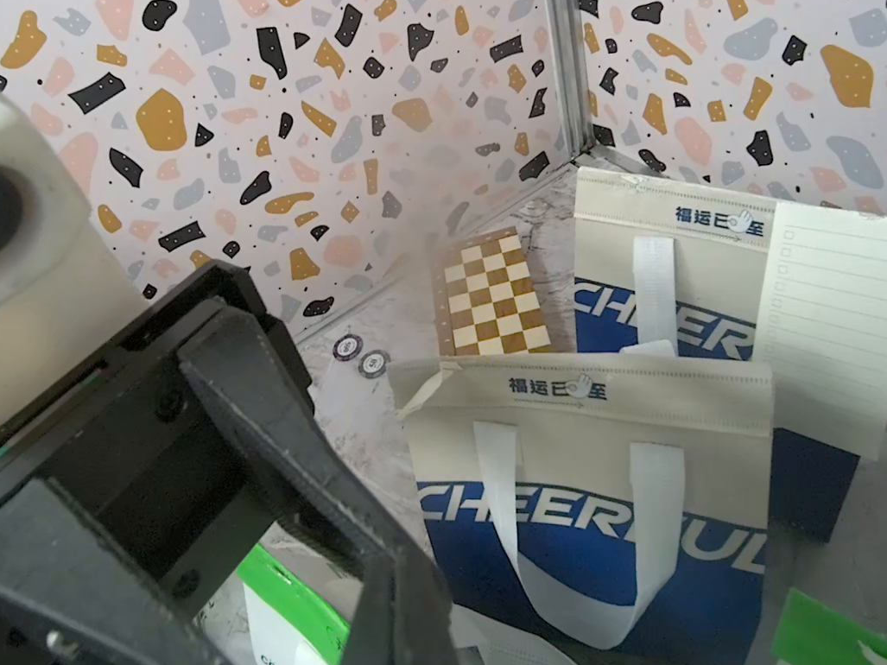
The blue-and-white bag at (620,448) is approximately 190 mm in width.
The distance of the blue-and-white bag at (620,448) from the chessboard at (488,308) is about 365 mm.
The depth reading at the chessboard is 675 mm.
